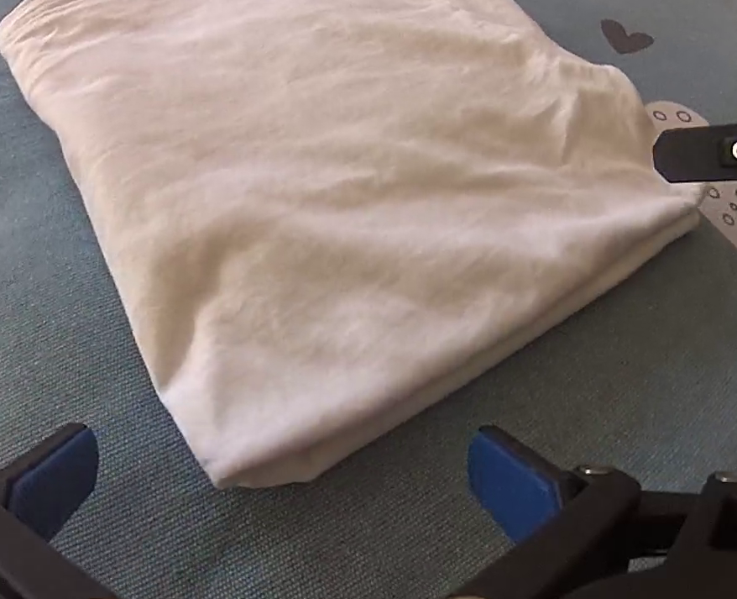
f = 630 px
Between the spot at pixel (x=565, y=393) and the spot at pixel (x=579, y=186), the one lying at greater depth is the spot at pixel (x=579, y=186).
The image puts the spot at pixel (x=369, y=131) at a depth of 22.3 centimetres.
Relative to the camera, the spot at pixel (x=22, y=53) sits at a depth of 23.8 centimetres.
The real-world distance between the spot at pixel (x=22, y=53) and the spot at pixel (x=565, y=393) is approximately 26.6 centimetres.
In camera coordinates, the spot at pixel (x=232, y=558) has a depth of 15.3 centimetres.
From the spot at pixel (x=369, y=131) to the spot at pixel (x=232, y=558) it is 15.2 centimetres.
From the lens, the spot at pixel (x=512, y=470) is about 12.2 centimetres away.
